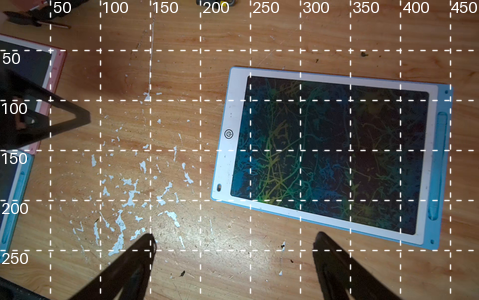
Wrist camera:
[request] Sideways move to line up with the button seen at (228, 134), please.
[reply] 0.5 inches to the left.
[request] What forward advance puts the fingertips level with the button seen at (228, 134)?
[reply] 6.6 inches.
